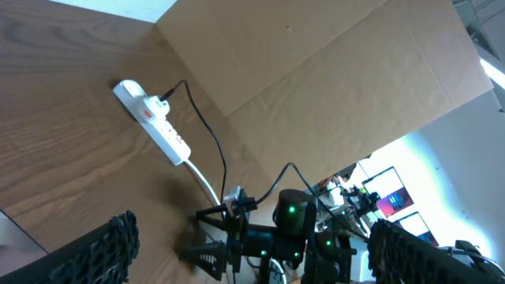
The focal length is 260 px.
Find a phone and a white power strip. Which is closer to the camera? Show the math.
Phone: at (21, 251), depth ~ 25.5 cm
White power strip: at (150, 110), depth ~ 51.1 cm
Comparison: 25.5 < 51.1
Closer: phone
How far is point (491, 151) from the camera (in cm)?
318.2
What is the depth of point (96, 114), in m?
0.45
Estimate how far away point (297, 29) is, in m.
0.83
